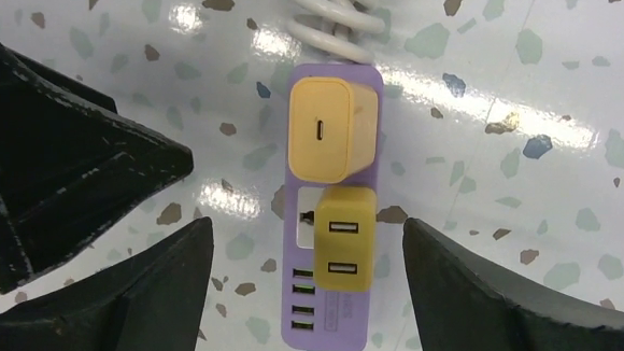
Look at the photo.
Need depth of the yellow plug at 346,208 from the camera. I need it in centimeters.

The yellow plug at 346,208 sits about 17.8 cm away.

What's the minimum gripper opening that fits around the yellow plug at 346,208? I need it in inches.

1.0 in or so.

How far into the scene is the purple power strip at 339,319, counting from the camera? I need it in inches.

Looks like 9.2 in.

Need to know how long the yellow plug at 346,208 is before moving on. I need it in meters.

It's 0.047 m long.

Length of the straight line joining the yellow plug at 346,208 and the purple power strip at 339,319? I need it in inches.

Approximately 3.4 in.

